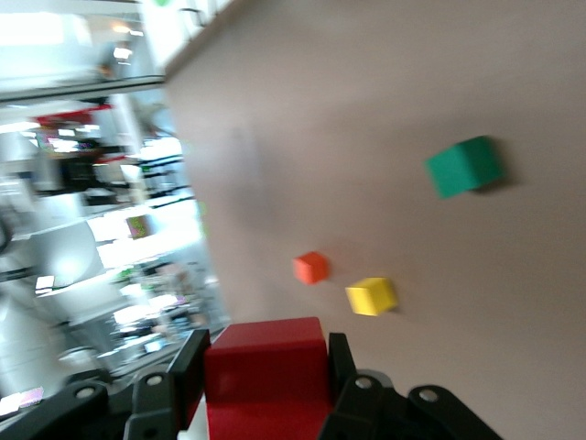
Query: From the camera, how far is pixel [293, 200]? [centimeters]
Result: About 80 cm
Query: How far is pixel [218, 247] from me, looking through this camera? [centimeters]
Result: About 150 cm
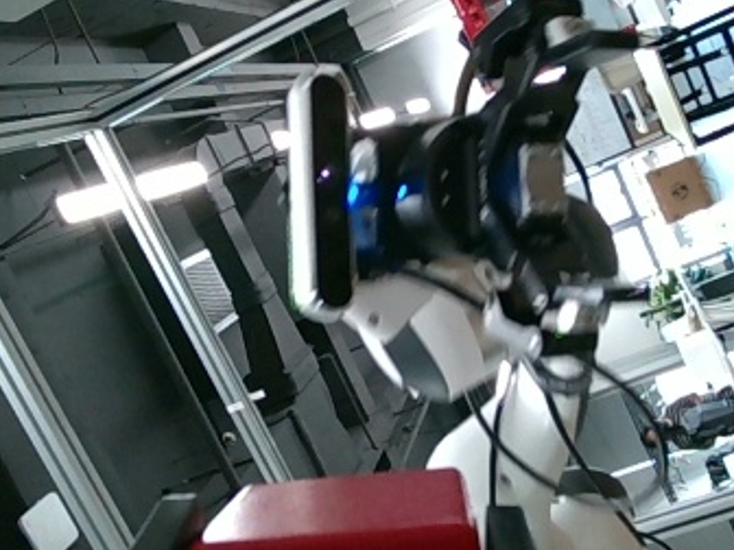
Query: From the camera, how far is pixel [468, 520]? [centimeters]
Result: About 14 cm
Query: How far is pixel [479, 228] from me, looking through this camera? [centimeters]
Result: About 43 cm
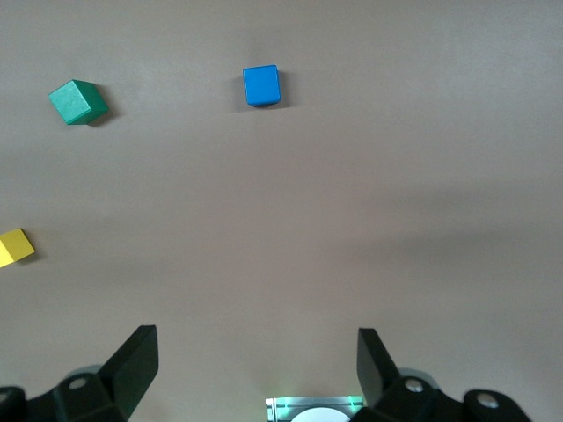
Query: From the camera, how far is pixel [373, 157]? [centimeters]
Result: About 56 cm
Query: How far is pixel [207, 278] from me, looking through this camera? [centimeters]
Result: About 62 cm
